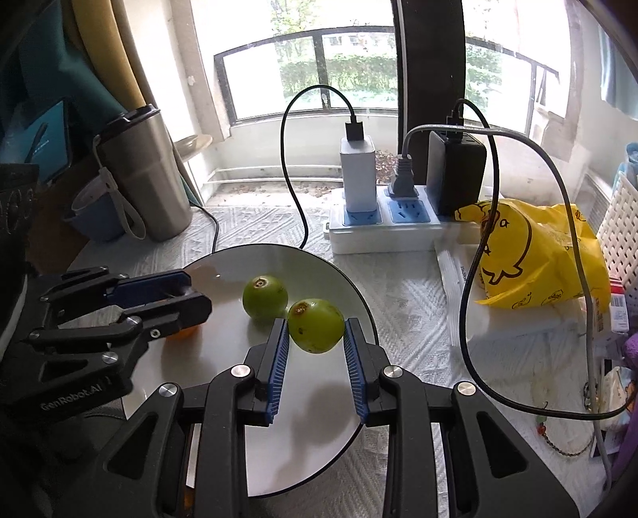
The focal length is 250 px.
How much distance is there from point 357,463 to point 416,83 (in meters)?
0.32

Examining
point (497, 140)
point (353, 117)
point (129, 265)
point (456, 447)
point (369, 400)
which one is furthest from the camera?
point (497, 140)

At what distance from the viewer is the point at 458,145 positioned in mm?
143

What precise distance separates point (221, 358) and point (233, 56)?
2004 mm

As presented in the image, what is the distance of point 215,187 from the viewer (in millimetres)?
1881

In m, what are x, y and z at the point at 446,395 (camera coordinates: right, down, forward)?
(0.046, 0.047, 0.067)

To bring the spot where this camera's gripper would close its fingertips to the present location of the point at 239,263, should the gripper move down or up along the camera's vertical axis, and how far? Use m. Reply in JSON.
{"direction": "up", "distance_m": 0.034}

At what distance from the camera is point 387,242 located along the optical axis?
0.20 m

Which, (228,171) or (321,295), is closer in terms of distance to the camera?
(321,295)

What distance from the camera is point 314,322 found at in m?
0.11

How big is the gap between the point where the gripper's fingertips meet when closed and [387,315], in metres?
0.06

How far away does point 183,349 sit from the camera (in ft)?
0.52

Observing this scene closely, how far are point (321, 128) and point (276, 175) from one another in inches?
20.43

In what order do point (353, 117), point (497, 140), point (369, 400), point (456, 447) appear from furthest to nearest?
point (497, 140) > point (353, 117) > point (369, 400) > point (456, 447)

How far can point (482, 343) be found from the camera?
13.2cm

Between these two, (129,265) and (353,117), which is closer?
(353,117)

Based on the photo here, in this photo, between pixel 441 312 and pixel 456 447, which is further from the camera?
pixel 441 312

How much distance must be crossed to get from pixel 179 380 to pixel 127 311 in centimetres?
7.4

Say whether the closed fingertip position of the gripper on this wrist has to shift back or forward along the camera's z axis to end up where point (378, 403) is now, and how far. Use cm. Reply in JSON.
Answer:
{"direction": "back", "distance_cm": 6.1}

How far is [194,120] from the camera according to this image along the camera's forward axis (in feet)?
4.96

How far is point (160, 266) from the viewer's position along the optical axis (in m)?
0.24

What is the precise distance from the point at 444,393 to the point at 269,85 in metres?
1.94

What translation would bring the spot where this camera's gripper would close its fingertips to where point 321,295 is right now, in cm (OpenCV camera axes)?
(0.3, -1.3, 3.4)

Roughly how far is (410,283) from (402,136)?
7.97 inches

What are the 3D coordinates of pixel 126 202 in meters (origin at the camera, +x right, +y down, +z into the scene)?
(-0.212, -0.065, 0.210)

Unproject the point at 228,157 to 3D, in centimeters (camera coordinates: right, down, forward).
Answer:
(-71.4, -85.0, 181.7)

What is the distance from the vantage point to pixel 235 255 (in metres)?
0.19
